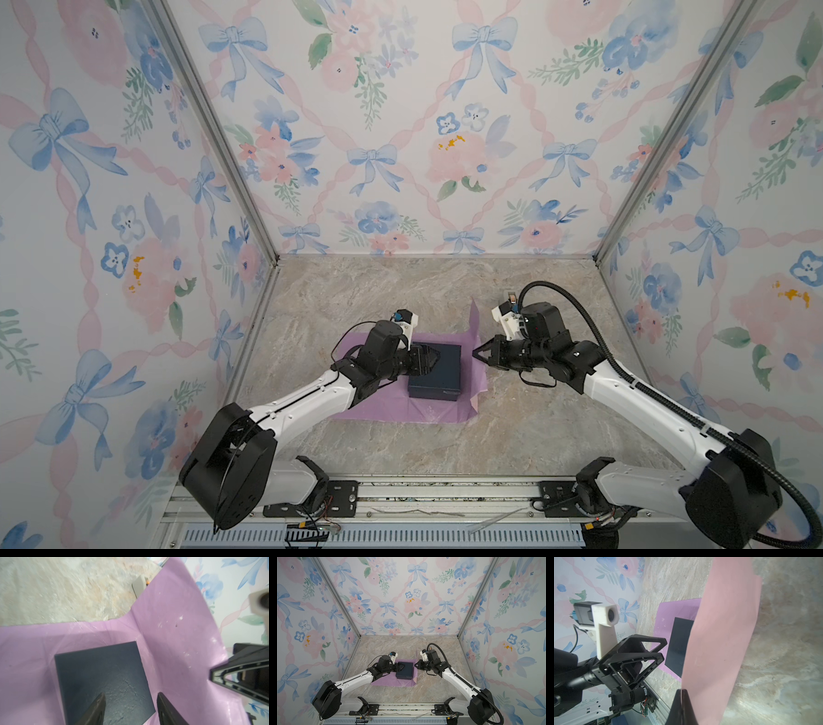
Prompt: Camera distance of point (123, 653)? Give it in centimetres. Return JSON.
Response: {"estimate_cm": 16.6}

Prompt: What's the distance between the lid at (102, 676) and point (123, 653)? Give it in centimetres. Return JSON.
Response: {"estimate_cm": 4.9}

Prompt: What's the distance to the lid at (102, 676) from the camera position? Give it in centimetres. Return JSON.
Response: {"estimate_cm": 13.5}

Prompt: Compared with point (242, 602), is point (115, 641) closer to the camera? Return JSON.
Response: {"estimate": true}

Prompt: From where this photo was taken, how far away is point (55, 563)? Give it in centimetres. Return JSON.
Response: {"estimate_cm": 21.5}

Prompt: whats closer to the camera point (236, 585) or point (31, 618)
Return JSON.
Response: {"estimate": "point (31, 618)"}

Prompt: I'd like the distance from the camera to point (242, 565). Give it in centimetres. Return JSON.
Response: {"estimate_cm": 42.7}

